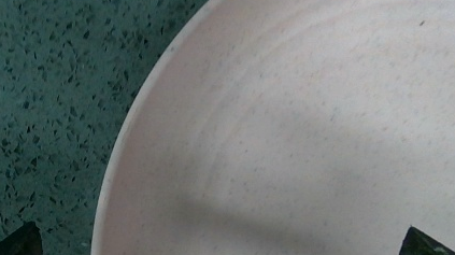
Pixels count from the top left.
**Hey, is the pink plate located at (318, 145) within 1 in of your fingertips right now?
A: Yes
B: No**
B: No

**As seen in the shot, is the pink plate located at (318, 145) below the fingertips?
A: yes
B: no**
B: no

